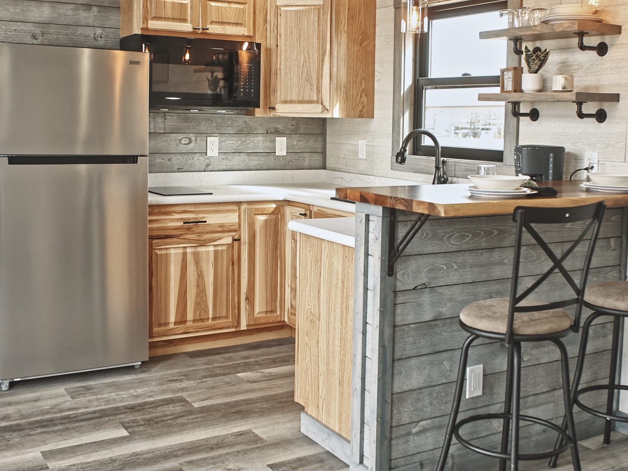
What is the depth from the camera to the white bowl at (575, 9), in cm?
306.8
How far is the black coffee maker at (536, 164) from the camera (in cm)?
333.6
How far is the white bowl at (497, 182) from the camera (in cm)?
254.9
